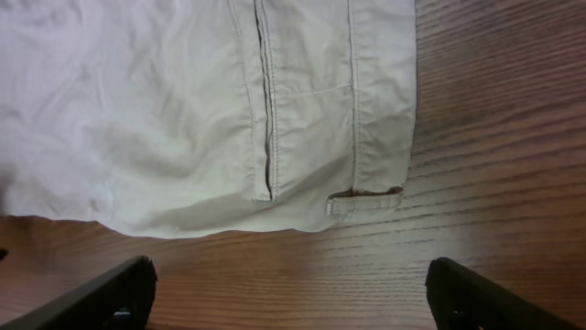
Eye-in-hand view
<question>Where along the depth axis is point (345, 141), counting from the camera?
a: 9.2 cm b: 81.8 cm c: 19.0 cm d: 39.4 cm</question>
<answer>c: 19.0 cm</answer>
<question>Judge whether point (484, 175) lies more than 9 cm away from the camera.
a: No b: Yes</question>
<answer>b: Yes</answer>
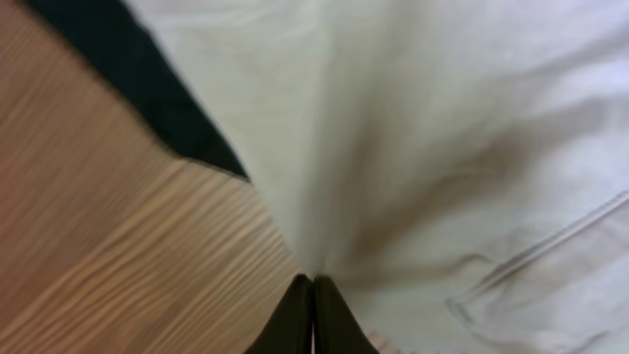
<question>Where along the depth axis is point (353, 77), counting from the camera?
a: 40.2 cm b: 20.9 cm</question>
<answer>b: 20.9 cm</answer>
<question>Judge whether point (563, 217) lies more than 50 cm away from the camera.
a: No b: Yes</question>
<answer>a: No</answer>
